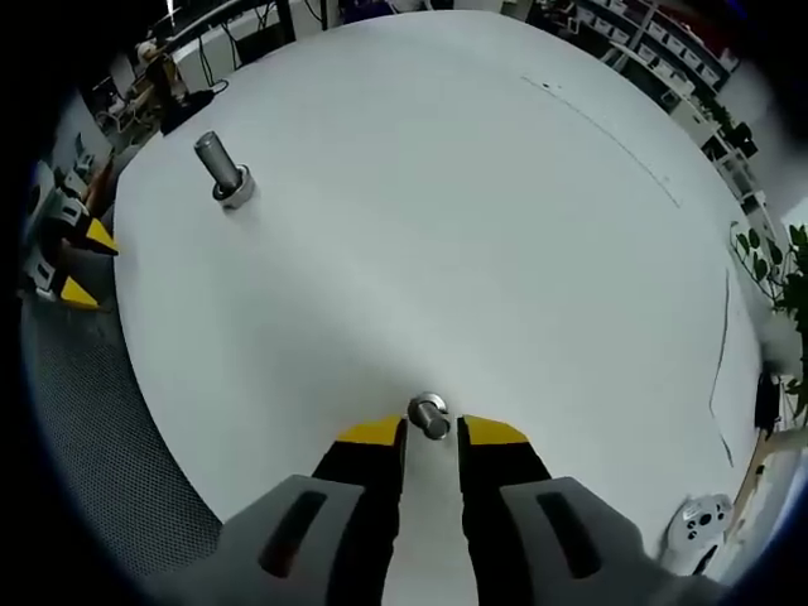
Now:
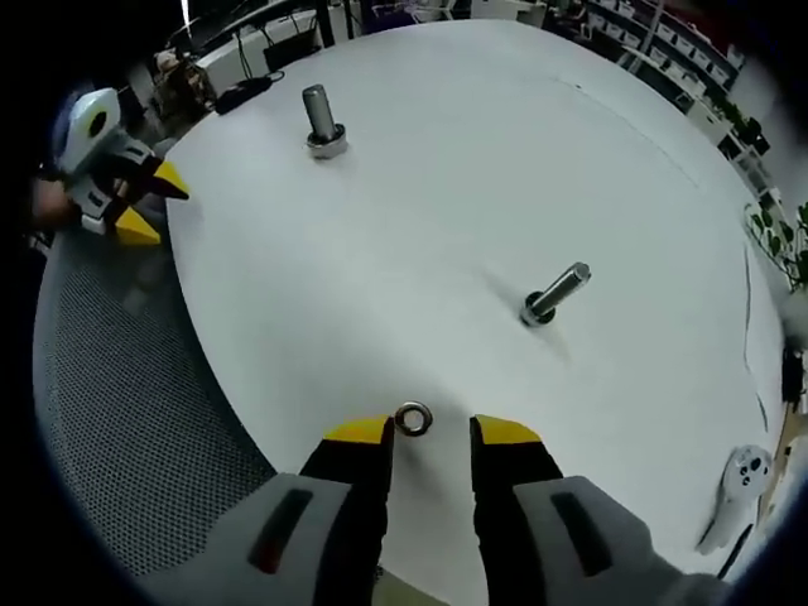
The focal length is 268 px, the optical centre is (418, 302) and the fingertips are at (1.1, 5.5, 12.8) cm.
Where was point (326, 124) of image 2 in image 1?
[227, 172]
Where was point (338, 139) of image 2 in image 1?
[243, 185]
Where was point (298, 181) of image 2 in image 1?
[208, 233]
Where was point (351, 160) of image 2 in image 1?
[258, 208]
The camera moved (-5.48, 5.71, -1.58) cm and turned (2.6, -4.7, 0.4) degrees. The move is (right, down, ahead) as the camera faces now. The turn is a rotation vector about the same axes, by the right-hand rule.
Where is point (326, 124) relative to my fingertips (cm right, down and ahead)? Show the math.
Same point in image 1: (227, 172)
Lens distortion: too large to triangulate
Estimated depth ~ 17.5 cm
Right of the camera ~ -7.6 cm
Down from the camera ~ -14.7 cm
From the fingertips = (right, down, depth) - fingertips = (-7.6, -14.7, 17.5) - (1.1, 5.5, 12.8) = (-8.7, -20.2, 4.7) cm
Is that point where the fingertips would close? no
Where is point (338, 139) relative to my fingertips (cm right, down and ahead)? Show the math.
Same point in image 1: (243, 185)
Lens distortion: too large to triangulate
Estimated depth ~ 19.0 cm
Right of the camera ~ -6.8 cm
Down from the camera ~ -13.9 cm
From the fingertips = (right, down, depth) - fingertips = (-6.8, -13.9, 19.0) - (1.1, 5.5, 12.8) = (-7.9, -19.4, 6.2) cm
Is that point where the fingertips would close? no
